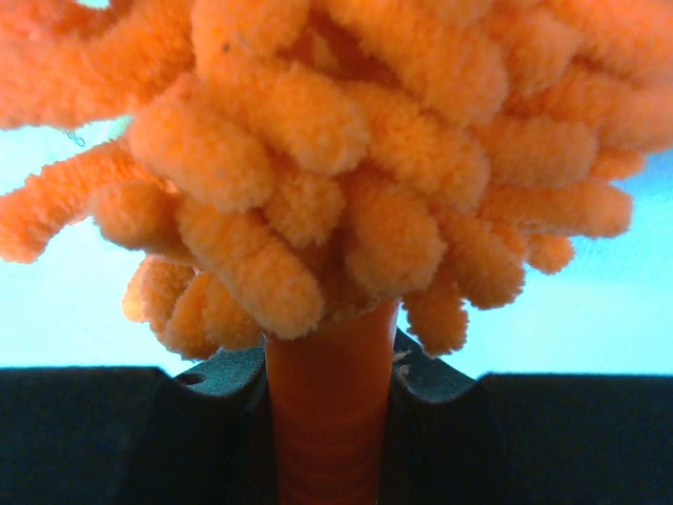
How far into the scene is the clamped handle seen at x=329, y=421, counting from the camera? 3.2 inches
Is pixel x=56, y=148 further back in the scene than pixel x=138, y=68? True or false? true
Find the distance between pixel x=513, y=277 and the camera. 2.5 inches
What's the depth to pixel x=348, y=273? 2.5 inches
Pixel x=587, y=224 — depth? 2.5 inches
